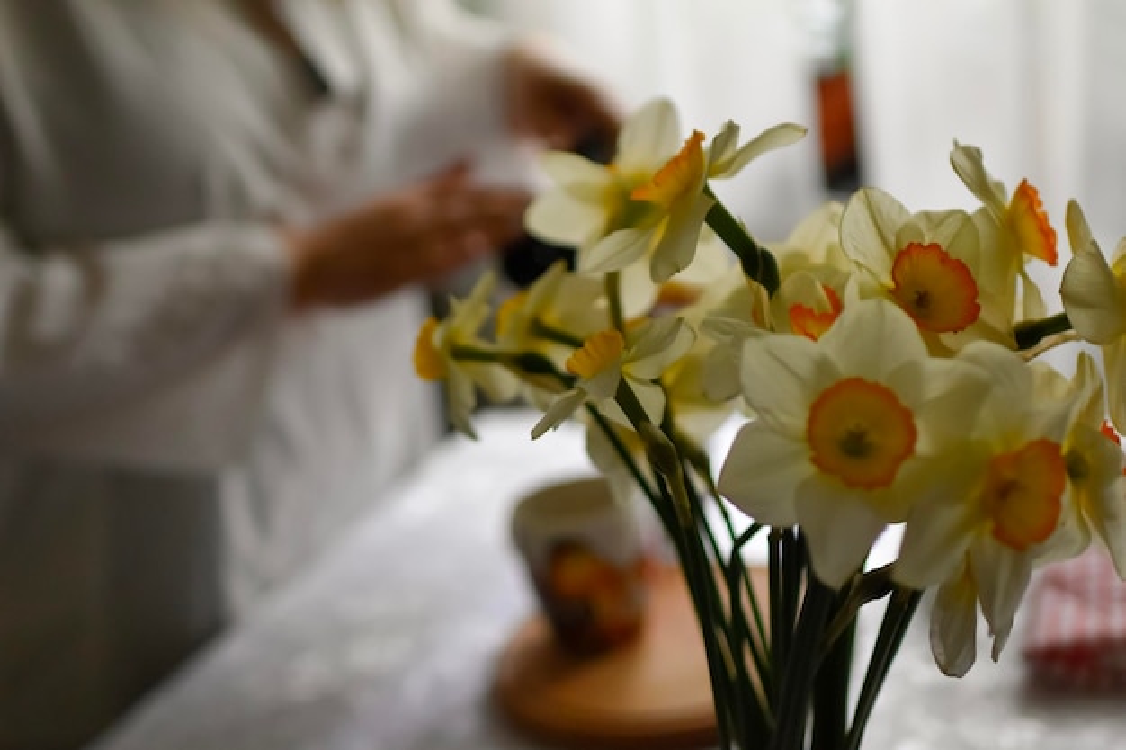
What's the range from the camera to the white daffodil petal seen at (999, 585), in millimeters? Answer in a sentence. The white daffodil petal seen at (999, 585) lies at roughly 491 millimeters from the camera.
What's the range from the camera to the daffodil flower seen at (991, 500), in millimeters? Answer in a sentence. The daffodil flower seen at (991, 500) lies at roughly 490 millimeters from the camera.
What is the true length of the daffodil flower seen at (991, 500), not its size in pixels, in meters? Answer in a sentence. Lengthwise, the daffodil flower seen at (991, 500) comes in at around 0.087 meters.
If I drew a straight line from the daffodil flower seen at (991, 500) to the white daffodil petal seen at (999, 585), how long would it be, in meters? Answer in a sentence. The daffodil flower seen at (991, 500) and the white daffodil petal seen at (999, 585) sit about 0.023 meters from each other.
